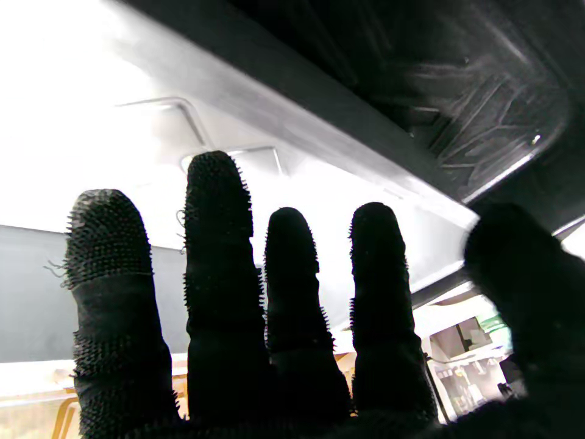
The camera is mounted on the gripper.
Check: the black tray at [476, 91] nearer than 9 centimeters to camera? Nope.
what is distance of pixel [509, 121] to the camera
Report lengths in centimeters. About 19.6 centimeters from the camera.
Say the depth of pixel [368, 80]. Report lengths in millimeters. Roughly 148 millimeters from the viewpoint.
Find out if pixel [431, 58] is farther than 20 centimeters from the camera Nope.
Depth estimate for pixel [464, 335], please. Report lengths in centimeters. I'd estimate 225.7 centimeters.
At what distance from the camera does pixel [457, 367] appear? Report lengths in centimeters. Roughly 219.1 centimeters.
